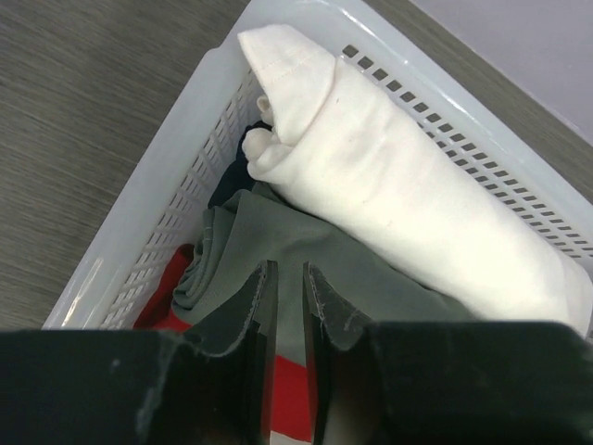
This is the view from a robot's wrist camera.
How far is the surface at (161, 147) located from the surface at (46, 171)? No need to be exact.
Close to 121 millimetres.
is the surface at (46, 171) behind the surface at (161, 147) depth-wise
Yep.
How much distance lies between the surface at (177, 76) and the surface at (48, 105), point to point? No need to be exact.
Around 81 millimetres, point to point.
